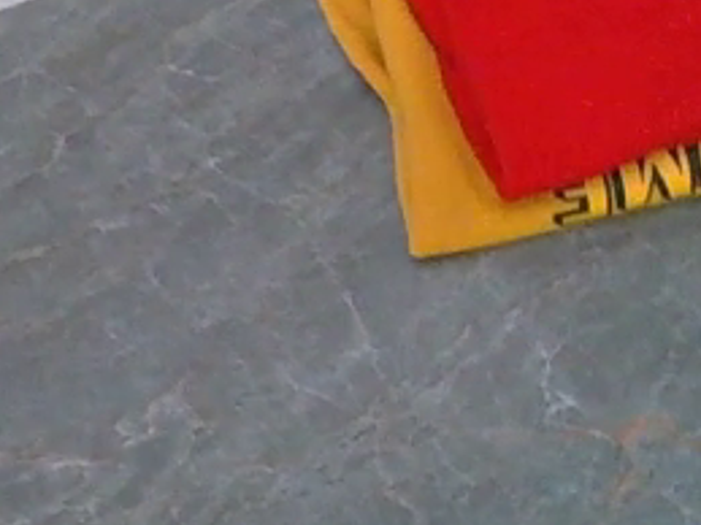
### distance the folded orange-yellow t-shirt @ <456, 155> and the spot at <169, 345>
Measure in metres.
About 0.113 metres, straight-line.

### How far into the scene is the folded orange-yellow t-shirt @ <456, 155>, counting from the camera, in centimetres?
I'd estimate 35.4 centimetres.

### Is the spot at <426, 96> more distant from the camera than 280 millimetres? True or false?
true

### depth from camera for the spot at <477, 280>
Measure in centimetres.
34.8 centimetres.

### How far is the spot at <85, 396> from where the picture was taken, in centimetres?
Roughly 34.5 centimetres.

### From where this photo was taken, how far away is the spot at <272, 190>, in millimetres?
Depth: 376 millimetres.

